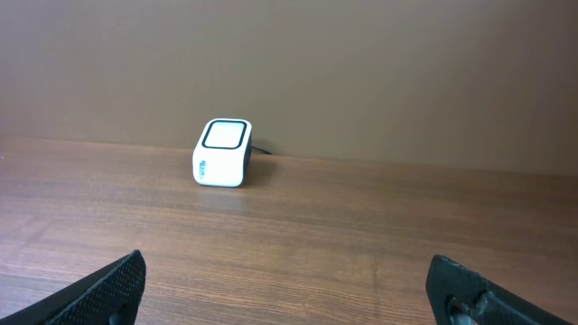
Question: Quick one: is the scanner leftward of the tool tip?
Answer: yes

Question: how far is the scanner in front of gripper along the direction its pointing
Answer: about 389 mm

